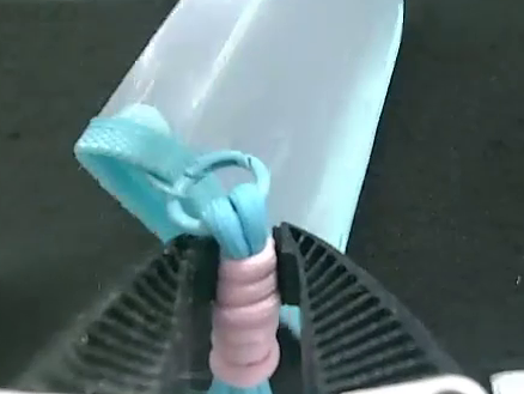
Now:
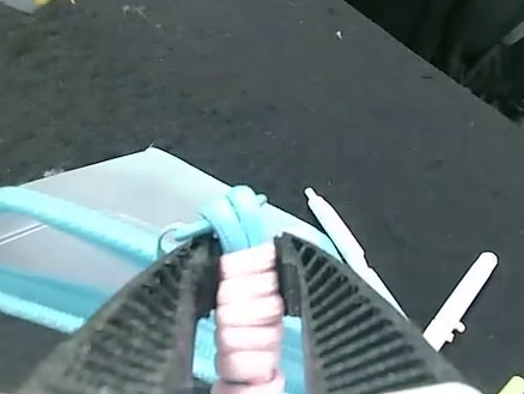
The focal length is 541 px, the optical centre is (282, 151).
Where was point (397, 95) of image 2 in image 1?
out of view
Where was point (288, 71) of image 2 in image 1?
[521, 3]
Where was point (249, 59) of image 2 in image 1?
out of view
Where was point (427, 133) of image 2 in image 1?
out of view
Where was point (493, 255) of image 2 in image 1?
out of view
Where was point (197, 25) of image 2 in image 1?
out of view
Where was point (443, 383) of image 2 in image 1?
on the gripper
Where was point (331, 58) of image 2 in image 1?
out of view
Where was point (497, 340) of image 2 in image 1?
out of view
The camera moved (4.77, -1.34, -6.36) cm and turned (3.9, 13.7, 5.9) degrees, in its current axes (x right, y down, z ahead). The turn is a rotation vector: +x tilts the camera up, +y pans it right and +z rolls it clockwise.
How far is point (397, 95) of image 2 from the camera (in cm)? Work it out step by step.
Same point in image 1: out of view, so can't triangulate
Depth by eye ≈ 43.8 cm
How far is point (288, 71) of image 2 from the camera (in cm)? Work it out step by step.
Same point in image 1: (521, 3)
Lens distortion: small
With the camera's turn undone = (521, 3) rotated by (-3.9, -13.7, -5.9) degrees = (363, 35)
Shift in x = 363 - 288 = 75 px
Pixels from centre = 363 - 282 = 81 px
Depth = (focal length · move right - pixels from centre · move ahead) / shift = (541 · 4.77 - 81 · (-6.36)) / 75 = (2580.57 - (-515.16)) / 75 = 3095.73 / 75 = 41.3 cm
